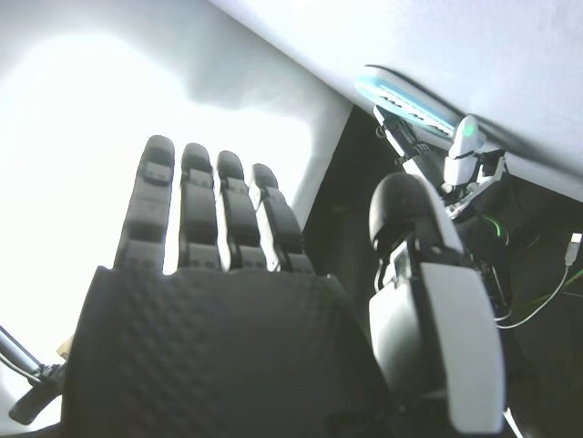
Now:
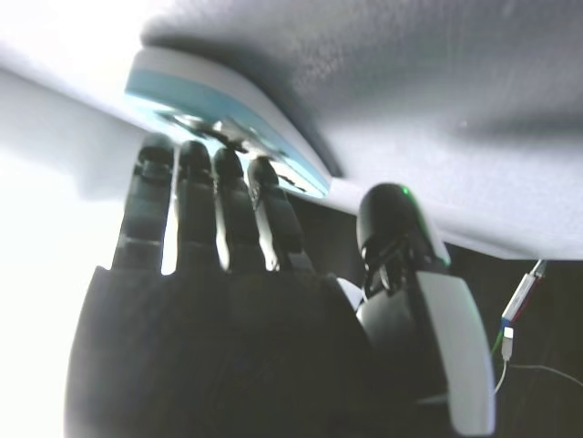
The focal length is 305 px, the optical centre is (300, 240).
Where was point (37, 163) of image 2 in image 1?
[165, 64]
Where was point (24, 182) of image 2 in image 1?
[153, 81]
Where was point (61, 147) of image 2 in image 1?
[184, 50]
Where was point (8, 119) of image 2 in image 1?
[144, 18]
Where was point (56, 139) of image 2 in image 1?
[181, 42]
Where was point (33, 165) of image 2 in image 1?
[161, 66]
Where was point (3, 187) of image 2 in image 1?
[137, 84]
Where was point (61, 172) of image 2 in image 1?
[183, 75]
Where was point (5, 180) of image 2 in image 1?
[140, 78]
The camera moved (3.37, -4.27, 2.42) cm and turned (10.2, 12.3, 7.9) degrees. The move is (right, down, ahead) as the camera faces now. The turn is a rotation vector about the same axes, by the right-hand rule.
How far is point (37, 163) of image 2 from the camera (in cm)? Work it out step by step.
In image 1: (165, 64)
Lens distortion: too large to triangulate
Estimated depth ≈ 40.5 cm
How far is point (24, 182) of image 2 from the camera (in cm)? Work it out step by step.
In image 1: (153, 81)
Lens distortion: too large to triangulate
Estimated depth ≈ 39.7 cm
